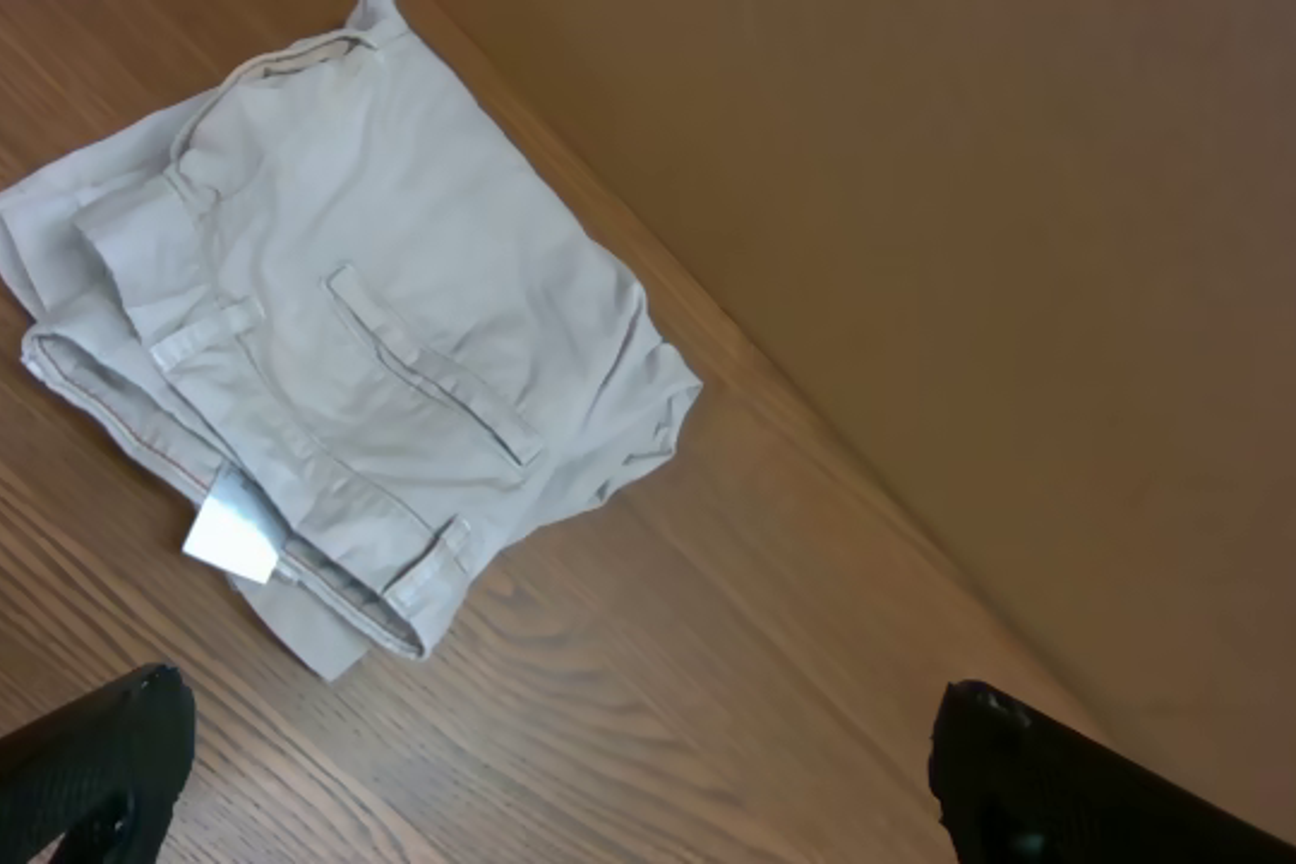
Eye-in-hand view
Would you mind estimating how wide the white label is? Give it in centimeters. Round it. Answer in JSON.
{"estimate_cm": 3}

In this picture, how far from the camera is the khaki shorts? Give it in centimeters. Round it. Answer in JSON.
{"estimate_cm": 38}

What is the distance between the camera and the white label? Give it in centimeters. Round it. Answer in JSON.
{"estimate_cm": 32}

